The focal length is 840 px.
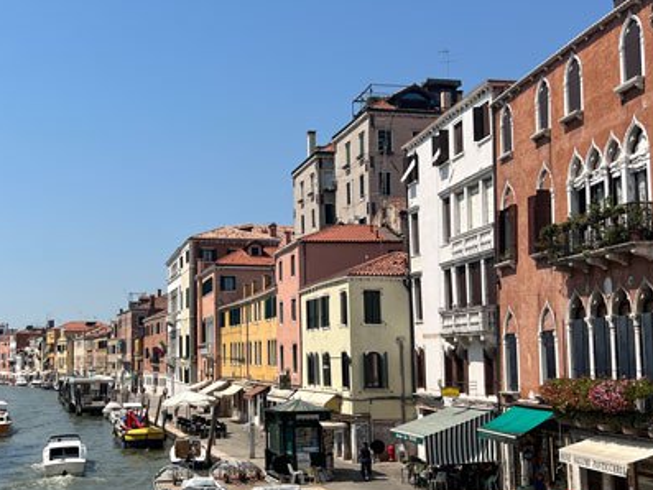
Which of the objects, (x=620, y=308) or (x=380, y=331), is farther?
(x=380, y=331)

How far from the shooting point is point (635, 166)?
19.7m

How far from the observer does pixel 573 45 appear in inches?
876

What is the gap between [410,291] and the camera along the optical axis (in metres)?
34.0

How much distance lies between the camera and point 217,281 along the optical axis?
64.0 m

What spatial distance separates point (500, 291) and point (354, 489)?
26.4 ft

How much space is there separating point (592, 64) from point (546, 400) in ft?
27.5

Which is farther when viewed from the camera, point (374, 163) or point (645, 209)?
point (374, 163)

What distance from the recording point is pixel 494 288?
2678cm

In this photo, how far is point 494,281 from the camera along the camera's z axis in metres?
26.9

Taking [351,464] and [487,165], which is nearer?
[487,165]

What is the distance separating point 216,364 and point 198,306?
732cm

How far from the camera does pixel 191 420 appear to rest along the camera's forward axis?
5081 cm

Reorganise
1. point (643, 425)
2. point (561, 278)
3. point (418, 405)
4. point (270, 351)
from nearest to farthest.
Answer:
point (643, 425) → point (561, 278) → point (418, 405) → point (270, 351)

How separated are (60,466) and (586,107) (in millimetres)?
26342

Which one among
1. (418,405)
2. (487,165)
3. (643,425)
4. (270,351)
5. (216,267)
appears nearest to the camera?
(643,425)

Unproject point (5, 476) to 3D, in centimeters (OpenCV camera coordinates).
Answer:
(-1470, 1060, 3707)

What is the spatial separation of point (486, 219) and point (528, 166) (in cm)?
329

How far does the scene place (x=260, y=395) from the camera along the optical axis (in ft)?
166

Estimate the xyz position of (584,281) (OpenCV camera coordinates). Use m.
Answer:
(6.40, 0.94, 21.64)

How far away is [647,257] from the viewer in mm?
18999

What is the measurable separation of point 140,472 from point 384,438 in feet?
40.0

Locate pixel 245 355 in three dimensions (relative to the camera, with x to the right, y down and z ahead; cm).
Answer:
(-538, 742, 5567)
